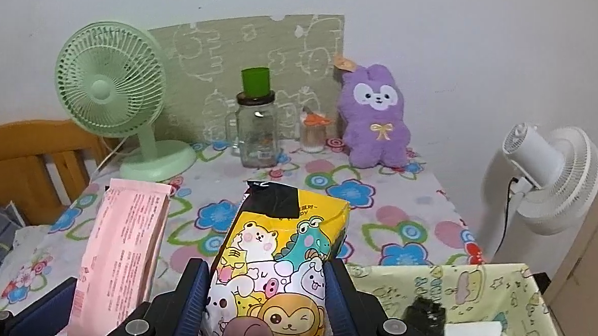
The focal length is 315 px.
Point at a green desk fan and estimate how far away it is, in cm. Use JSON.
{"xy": [115, 94], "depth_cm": 45.7}
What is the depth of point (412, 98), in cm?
65.2
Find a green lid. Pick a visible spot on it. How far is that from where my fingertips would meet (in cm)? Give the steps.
Where the fingertips would meet: at (268, 274), depth ≈ 12.9 cm
Green lid: at (256, 82), depth ≈ 53.7 cm
Forward = object depth - fingertip depth = 53.7 - 12.9 = 40.8 cm
Right of the fingertips ≈ -1.7 cm
Down from the fingertips ≈ -22.4 cm
Total distance = sqrt(forward^2 + right^2 + down^2) = sqrt(40.8^2 + (-1.7)^2 + (-22.4)^2) = 46.6 cm
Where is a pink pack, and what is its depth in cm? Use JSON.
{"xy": [123, 252], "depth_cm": 12.7}
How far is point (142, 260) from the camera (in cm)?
12.4
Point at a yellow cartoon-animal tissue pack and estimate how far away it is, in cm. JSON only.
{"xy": [281, 282], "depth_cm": 11.0}
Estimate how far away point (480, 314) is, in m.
0.246
